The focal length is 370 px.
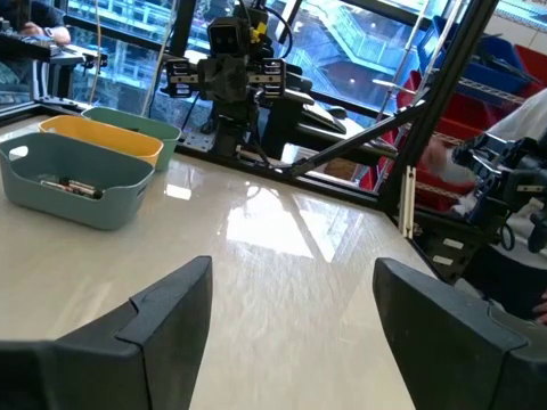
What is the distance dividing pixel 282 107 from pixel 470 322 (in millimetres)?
1030

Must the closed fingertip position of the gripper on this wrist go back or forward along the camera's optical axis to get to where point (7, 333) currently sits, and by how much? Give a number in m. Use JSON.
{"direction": "forward", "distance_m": 0.138}

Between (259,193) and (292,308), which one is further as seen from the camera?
(259,193)

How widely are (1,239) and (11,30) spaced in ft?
6.680

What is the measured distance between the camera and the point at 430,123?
729mm

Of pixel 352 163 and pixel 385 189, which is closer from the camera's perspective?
pixel 385 189

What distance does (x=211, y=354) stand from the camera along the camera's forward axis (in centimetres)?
29.5

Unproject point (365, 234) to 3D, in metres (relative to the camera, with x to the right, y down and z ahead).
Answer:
(0.156, 0.050, 0.645)

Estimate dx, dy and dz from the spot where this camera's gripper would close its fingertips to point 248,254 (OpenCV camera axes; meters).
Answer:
(-0.034, 0.041, 0.348)

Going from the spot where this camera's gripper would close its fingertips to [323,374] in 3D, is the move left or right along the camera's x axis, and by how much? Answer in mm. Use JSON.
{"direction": "right", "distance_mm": 39}

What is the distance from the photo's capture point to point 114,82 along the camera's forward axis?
10.073 feet

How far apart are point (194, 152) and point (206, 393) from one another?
0.538 m

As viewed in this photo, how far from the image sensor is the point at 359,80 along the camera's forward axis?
310.7 centimetres

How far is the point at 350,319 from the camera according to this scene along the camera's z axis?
1.329 ft

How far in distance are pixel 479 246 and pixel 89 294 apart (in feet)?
2.562

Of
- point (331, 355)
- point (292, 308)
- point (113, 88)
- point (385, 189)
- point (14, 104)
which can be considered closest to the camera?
point (331, 355)

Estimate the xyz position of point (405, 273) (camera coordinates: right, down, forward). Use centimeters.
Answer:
(3.2, 1.7, 9.1)

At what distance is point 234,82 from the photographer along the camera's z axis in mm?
538

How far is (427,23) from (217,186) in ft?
9.177

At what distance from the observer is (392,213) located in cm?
79.5

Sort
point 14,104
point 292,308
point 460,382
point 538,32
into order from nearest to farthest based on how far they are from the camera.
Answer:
point 460,382 → point 292,308 → point 14,104 → point 538,32

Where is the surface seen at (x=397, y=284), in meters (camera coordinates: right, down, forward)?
(0.029, 0.019, 0.089)

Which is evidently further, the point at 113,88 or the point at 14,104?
the point at 113,88

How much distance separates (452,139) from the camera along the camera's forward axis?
89.03 inches

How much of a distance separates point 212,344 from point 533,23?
2.893m

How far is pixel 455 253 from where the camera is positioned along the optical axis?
82.3 centimetres

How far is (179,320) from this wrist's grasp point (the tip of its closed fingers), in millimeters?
42
